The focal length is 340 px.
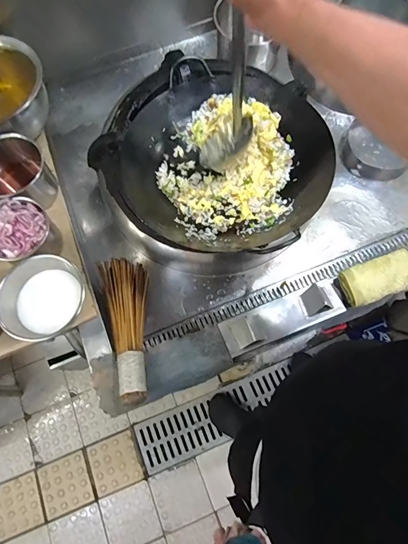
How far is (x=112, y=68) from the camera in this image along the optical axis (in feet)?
3.23

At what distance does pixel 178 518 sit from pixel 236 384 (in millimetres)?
519

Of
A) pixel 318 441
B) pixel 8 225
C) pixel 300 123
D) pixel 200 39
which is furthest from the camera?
pixel 200 39

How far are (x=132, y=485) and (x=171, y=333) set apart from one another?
0.87 meters

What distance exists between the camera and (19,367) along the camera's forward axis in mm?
1387

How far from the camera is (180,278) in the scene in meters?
0.80

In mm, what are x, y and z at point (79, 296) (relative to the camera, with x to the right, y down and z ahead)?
(-262, 52, 711)

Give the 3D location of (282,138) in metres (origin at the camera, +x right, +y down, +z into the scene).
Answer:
(0.179, -0.304, 0.771)

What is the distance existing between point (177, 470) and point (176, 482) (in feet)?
0.14

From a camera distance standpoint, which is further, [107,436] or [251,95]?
[107,436]

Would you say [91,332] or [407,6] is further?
[407,6]

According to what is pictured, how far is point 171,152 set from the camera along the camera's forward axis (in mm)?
790

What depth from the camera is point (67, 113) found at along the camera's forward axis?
0.94 meters

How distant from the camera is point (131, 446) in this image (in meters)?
1.32

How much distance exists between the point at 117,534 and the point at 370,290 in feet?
4.09

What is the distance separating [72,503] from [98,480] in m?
0.12

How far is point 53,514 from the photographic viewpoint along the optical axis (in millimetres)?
1248

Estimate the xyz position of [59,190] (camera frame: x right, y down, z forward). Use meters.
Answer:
(-0.349, -0.197, 0.817)

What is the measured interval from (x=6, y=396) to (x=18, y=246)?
0.94m

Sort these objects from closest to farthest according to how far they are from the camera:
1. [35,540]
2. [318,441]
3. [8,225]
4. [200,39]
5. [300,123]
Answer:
[318,441]
[8,225]
[300,123]
[200,39]
[35,540]

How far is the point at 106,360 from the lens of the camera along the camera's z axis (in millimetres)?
699

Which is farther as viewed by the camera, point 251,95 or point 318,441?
point 251,95

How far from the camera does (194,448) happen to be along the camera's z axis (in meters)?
1.31
